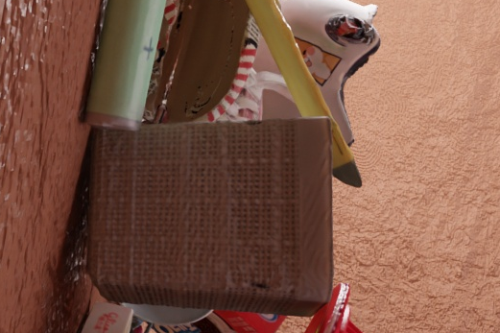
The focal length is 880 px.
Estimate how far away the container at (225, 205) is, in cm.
44.6
